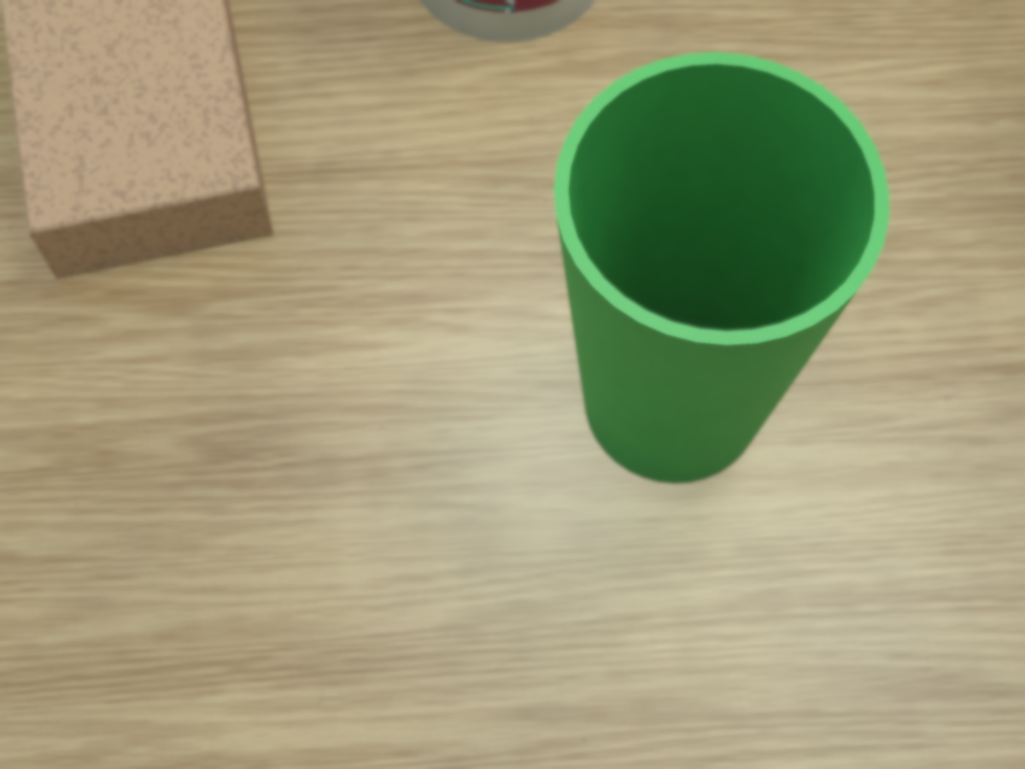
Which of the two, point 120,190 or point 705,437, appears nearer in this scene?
point 705,437

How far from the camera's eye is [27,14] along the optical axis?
443 millimetres

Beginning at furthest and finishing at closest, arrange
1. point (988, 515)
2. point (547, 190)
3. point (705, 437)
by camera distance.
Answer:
point (547, 190)
point (988, 515)
point (705, 437)

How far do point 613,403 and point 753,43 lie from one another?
0.509 feet

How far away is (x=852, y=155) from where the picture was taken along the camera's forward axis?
0.33 meters

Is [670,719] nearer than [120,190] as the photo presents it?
Yes

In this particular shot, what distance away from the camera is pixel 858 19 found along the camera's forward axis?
476mm

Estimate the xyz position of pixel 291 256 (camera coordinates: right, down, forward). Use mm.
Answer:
(-63, -37, 445)

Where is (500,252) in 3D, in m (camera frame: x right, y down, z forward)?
(-0.003, -0.038, 0.445)

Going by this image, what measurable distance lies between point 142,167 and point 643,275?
13.9 cm

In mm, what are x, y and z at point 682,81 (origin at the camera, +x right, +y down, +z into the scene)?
(37, -66, 339)

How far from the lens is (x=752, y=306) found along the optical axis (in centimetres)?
40.5

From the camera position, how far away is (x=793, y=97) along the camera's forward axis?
337mm

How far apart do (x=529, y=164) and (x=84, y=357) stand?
0.455ft

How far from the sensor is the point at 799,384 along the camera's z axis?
16.87 inches

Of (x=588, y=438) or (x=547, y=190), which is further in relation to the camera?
(x=547, y=190)

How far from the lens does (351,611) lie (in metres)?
0.40

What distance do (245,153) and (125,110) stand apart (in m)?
0.04

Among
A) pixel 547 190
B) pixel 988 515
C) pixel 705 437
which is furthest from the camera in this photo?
pixel 547 190

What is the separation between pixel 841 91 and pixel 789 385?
138 mm

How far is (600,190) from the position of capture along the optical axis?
13.99 inches

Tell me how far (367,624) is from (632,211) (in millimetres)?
126

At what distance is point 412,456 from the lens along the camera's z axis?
421mm
